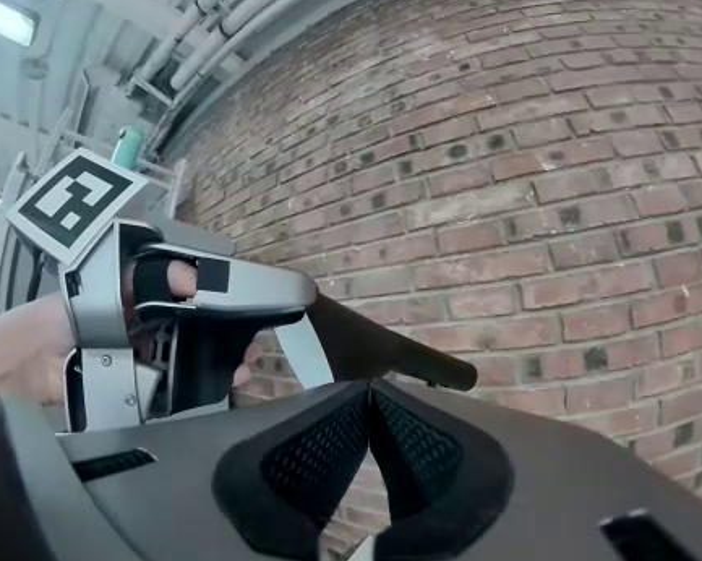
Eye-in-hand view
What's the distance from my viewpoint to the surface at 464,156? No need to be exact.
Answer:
Roughly 40 centimetres from the viewpoint.
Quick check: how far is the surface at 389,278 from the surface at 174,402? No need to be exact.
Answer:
Straight line: 39 centimetres.
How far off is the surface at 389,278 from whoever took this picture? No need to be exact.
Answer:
46 centimetres.
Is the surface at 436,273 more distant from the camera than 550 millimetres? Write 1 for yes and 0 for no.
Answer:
0
